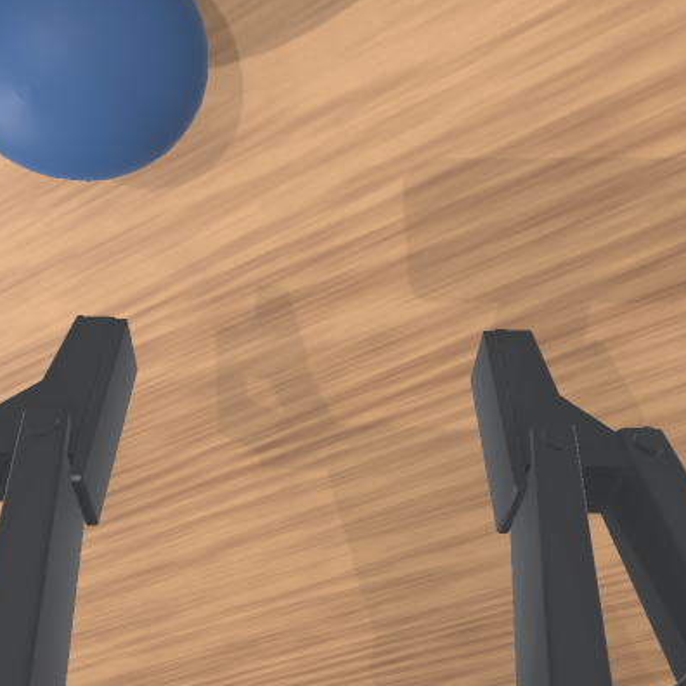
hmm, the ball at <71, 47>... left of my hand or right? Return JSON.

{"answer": "left"}

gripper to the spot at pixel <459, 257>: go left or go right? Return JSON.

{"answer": "right"}

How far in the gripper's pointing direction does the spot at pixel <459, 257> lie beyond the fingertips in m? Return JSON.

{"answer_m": 0.098}

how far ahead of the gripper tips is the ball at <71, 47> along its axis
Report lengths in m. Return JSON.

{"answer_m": 0.060}

